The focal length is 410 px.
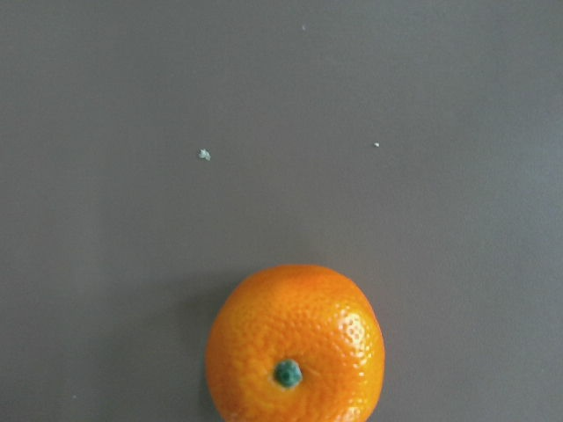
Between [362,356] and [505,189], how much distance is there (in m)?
0.112

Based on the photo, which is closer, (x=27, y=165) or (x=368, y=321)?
(x=368, y=321)

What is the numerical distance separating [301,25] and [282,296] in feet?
0.451

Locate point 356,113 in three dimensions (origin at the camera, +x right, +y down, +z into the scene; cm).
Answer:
(3.7, -4.8, 20.4)

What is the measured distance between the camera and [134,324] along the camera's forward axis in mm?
206

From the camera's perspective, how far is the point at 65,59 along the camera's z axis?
215 millimetres

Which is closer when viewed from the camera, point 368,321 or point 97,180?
point 368,321

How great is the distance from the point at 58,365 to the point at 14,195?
0.091m

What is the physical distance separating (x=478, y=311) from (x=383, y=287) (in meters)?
0.046

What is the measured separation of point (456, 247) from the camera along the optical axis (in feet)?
0.652

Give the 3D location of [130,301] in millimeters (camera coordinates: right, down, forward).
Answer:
(-77, 47, 207)

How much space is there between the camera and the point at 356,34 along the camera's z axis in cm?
20.6

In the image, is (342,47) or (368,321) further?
(342,47)

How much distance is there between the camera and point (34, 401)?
207 mm

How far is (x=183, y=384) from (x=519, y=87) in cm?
22.3

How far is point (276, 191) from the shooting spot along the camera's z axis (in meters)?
0.205

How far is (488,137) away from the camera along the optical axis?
0.200 metres

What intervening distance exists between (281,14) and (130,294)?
6.42 inches

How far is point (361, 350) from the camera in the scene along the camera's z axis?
154mm

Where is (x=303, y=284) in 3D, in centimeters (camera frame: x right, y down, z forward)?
(0.8, 3.0, 16.4)

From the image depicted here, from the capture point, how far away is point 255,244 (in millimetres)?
204
